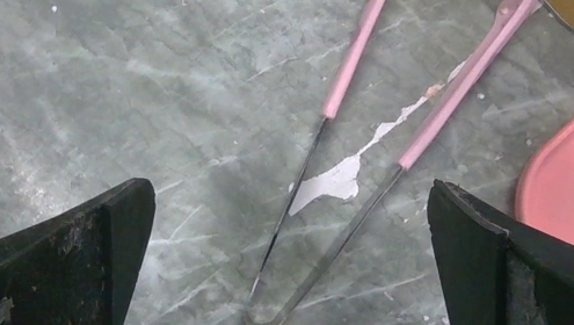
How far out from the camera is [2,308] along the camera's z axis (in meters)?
0.082

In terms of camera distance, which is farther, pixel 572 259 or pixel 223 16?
pixel 223 16

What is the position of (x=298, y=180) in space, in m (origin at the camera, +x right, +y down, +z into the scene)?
(0.005, 0.007, 0.206)

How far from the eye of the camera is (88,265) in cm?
11.3

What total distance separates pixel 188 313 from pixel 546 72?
18.3 centimetres

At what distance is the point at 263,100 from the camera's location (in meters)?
0.208

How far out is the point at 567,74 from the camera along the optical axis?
0.216m

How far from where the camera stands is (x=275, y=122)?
0.683 feet

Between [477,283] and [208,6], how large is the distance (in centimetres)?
15.6

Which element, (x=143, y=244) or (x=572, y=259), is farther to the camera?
(x=143, y=244)

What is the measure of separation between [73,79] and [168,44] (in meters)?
0.040

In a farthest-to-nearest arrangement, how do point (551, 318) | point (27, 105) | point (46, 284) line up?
point (27, 105)
point (46, 284)
point (551, 318)

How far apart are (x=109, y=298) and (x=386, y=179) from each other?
121 millimetres

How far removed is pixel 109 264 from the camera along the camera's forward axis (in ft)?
0.403

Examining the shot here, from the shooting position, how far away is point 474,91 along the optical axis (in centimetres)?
21.3

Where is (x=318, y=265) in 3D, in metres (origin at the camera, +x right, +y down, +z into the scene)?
(0.013, 0.041, 0.206)

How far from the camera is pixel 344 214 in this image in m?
0.207
